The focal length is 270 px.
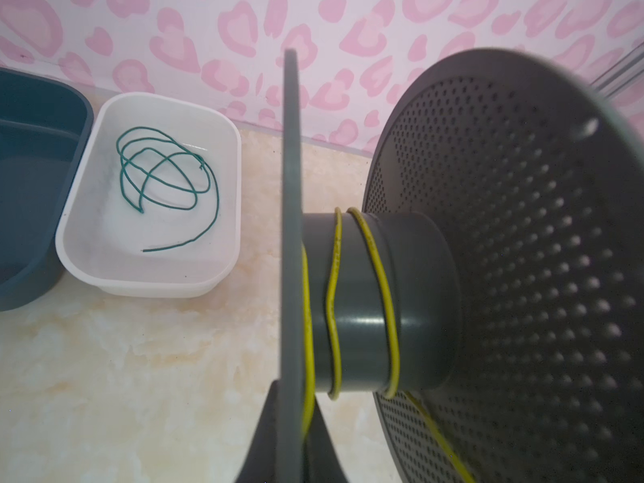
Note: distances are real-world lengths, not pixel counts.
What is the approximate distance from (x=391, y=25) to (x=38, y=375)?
0.578 meters

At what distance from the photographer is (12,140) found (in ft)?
0.920

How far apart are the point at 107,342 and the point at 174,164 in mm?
227

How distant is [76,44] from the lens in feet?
1.107

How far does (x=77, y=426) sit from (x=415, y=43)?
61.4cm

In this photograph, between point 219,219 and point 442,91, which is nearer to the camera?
point 442,91

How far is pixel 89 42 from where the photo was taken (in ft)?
1.112

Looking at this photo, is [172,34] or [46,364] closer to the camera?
[46,364]

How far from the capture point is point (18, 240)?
24.4 cm

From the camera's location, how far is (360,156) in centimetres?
56.2

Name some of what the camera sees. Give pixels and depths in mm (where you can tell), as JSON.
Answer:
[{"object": "yellow cable", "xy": [331, 293]}, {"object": "green cable", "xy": [163, 175]}, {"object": "white tub", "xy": [146, 288], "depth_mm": 228}, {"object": "grey spool", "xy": [419, 301]}]

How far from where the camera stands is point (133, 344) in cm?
25.5

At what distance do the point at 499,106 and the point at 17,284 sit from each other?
31.9 cm

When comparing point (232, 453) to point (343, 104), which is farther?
point (343, 104)

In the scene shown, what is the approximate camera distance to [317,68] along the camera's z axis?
17.38 inches

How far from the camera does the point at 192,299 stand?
0.984ft

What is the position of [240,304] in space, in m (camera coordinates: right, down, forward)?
(-0.102, 0.072, 0.323)

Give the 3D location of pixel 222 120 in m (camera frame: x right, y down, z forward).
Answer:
(-0.139, -0.156, 0.359)
